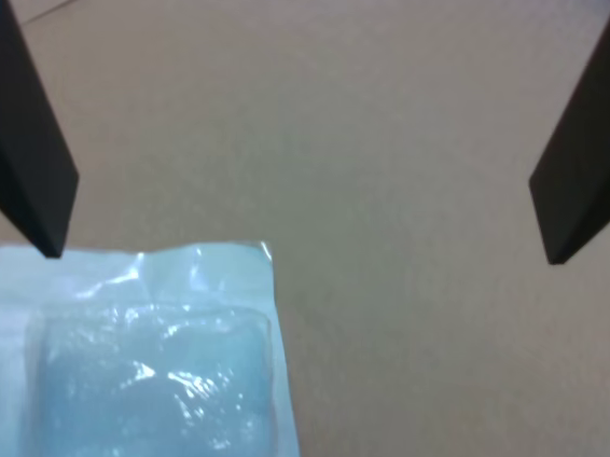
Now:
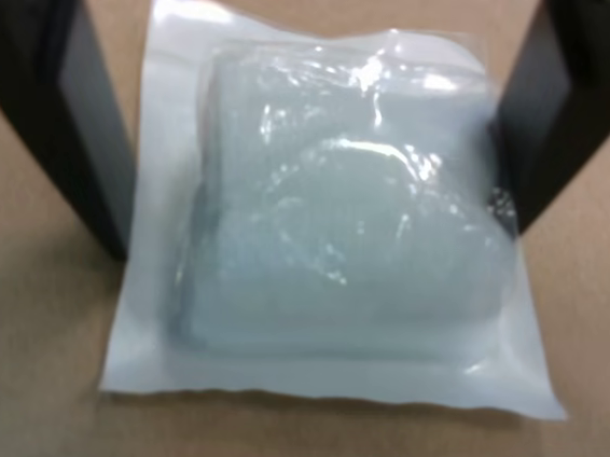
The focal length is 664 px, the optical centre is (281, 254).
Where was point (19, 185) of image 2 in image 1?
out of view
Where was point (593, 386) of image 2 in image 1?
out of view
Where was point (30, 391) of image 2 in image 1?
out of view
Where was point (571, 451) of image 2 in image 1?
out of view
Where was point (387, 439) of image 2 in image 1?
out of view
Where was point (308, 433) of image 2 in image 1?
out of view
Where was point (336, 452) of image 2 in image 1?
out of view
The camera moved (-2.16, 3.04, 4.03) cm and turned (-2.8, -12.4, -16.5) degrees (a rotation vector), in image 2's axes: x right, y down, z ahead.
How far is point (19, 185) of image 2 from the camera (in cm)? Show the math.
Same point in image 1: out of view, so can't triangulate
Depth by eye ~ 12.5 cm
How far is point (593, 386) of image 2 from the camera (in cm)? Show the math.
Same point in image 1: out of view, so can't triangulate
Depth by eye ~ 12.1 cm
